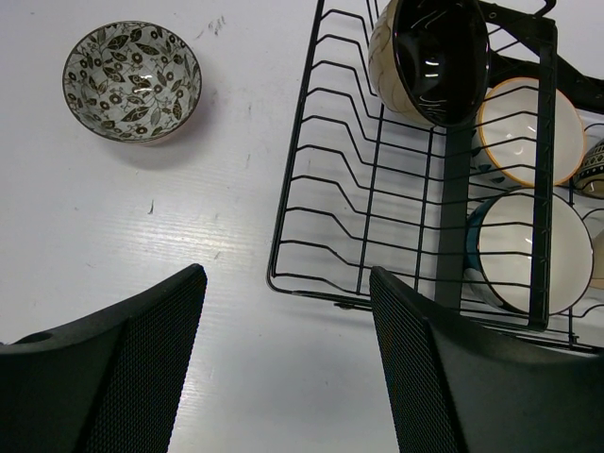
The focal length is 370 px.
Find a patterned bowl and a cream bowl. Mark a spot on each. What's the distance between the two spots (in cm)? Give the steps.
Patterned bowl: pixel (130, 75), depth ≈ 36.6 cm
Cream bowl: pixel (494, 155), depth ≈ 34.0 cm
Gap in the image plane ≈ 35.9 cm
Depth gap = 36.6 - 34.0 = 2.6 cm
Distance = sqrt(gap in the image plane^2 + depth gap^2) = sqrt(35.9^2 + 2.6^2) = 36.0 cm
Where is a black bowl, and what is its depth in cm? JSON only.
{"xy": [441, 46], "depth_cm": 31.7}
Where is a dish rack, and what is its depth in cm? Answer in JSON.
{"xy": [382, 189], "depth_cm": 40.1}
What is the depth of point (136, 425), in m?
0.090
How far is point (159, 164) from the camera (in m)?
0.371
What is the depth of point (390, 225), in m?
0.396
